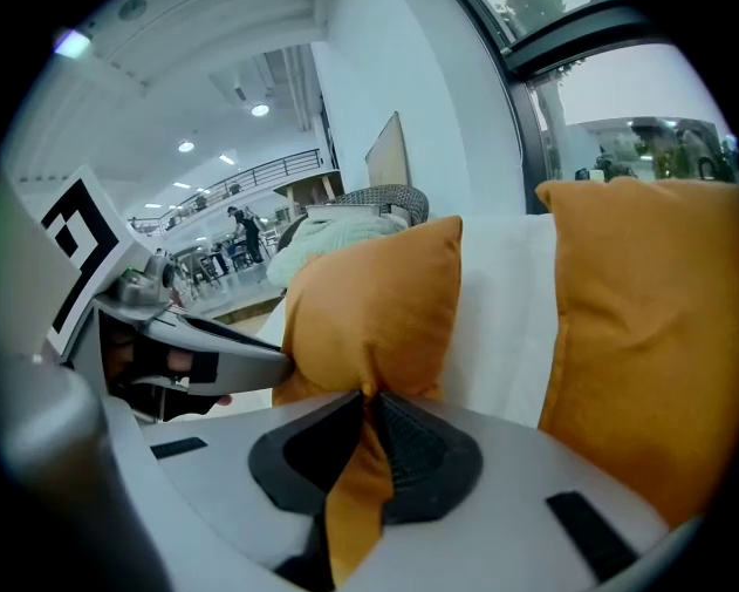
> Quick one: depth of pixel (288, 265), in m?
The camera is 0.412 metres from pixel (288, 265).
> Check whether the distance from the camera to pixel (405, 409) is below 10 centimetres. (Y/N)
Y
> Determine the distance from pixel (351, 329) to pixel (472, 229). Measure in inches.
7.7 inches or so.
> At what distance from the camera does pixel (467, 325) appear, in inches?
6.8 inches or so.
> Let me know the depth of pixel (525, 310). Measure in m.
Depth: 0.148 metres.
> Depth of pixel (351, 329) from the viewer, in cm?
Approximately 11.0 centimetres.
